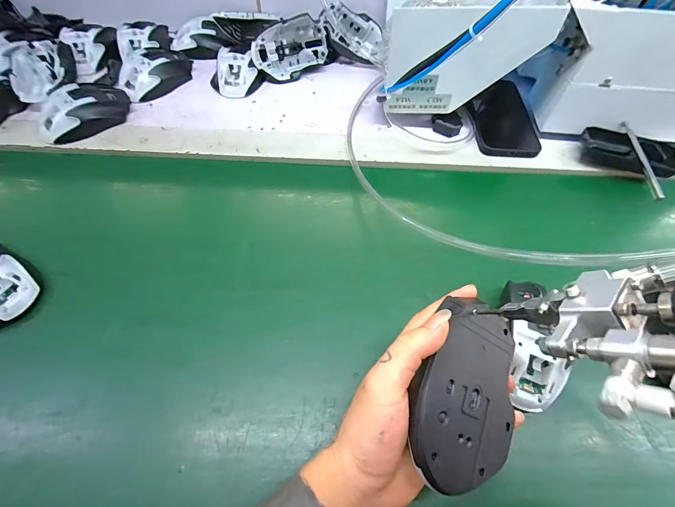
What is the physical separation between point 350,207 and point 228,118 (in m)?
0.222

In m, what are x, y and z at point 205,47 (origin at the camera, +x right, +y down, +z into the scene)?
(-0.205, -0.321, 0.527)

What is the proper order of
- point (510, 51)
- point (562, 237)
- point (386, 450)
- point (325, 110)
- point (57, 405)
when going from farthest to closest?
point (325, 110)
point (562, 237)
point (510, 51)
point (57, 405)
point (386, 450)

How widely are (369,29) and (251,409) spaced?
57.3 cm

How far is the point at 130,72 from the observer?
1.578 ft

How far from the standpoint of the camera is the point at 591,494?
266mm

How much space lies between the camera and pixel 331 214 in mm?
411

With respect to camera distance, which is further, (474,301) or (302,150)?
(302,150)

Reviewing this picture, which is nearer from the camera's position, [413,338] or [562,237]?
[413,338]

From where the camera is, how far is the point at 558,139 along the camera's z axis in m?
0.463

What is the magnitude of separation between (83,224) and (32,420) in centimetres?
20.7

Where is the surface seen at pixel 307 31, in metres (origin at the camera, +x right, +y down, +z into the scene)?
(-0.046, -0.341, 0.521)

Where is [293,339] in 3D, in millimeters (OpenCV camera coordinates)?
(-42, 81, 318)

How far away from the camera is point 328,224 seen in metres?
0.404

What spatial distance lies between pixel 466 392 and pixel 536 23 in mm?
382

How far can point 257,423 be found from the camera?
278mm

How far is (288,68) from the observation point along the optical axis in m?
0.520

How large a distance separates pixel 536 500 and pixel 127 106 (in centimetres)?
62.2

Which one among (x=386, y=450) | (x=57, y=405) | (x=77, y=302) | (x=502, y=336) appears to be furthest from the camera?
(x=77, y=302)

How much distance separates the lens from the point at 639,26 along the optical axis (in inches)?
13.47

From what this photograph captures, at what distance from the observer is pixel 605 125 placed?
44.5 cm

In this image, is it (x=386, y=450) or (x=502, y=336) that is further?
(x=502, y=336)

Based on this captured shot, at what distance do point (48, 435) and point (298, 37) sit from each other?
1.846ft
